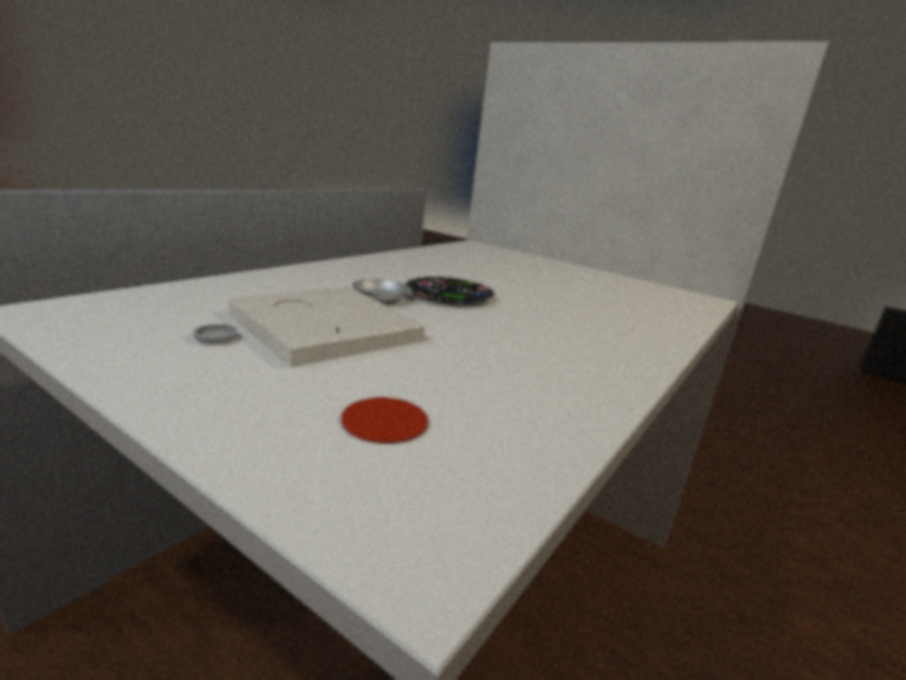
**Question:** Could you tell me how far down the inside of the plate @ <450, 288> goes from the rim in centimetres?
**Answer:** 1.0

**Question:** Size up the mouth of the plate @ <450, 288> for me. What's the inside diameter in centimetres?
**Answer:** 15.8

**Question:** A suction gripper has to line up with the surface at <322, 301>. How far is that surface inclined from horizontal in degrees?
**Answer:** 0

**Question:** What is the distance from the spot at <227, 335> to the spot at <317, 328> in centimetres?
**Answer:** 10.9

